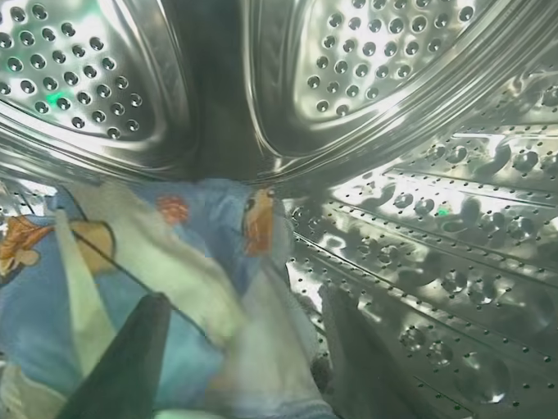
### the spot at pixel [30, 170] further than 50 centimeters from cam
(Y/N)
N.

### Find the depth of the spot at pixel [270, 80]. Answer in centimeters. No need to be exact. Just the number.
30

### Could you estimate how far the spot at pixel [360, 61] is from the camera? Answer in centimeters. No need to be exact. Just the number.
31

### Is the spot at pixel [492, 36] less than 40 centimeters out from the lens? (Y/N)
Y.

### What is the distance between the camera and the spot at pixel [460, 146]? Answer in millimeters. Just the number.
299

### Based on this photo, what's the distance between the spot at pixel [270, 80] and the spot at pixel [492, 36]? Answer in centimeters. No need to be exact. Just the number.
16

